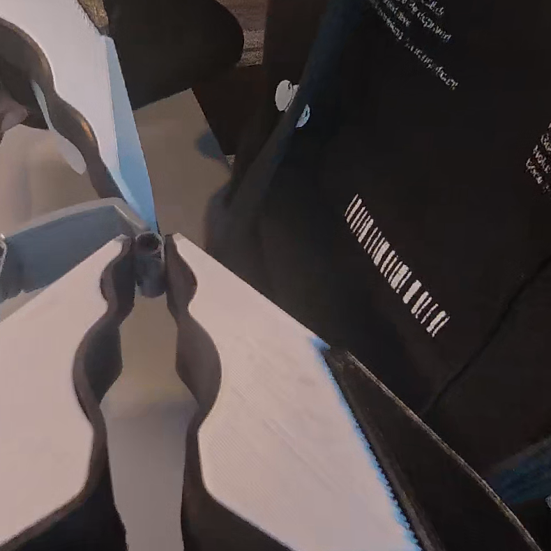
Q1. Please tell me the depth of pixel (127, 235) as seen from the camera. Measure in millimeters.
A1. Approximately 144 mm.

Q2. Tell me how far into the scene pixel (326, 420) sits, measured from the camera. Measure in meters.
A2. Approximately 0.086 m.

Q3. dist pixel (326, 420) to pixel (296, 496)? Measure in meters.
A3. Approximately 0.015 m.

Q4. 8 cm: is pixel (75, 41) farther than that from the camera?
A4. Yes.

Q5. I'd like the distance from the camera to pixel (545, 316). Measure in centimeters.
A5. Approximately 15.6 cm.

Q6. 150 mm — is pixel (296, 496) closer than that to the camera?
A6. Yes.

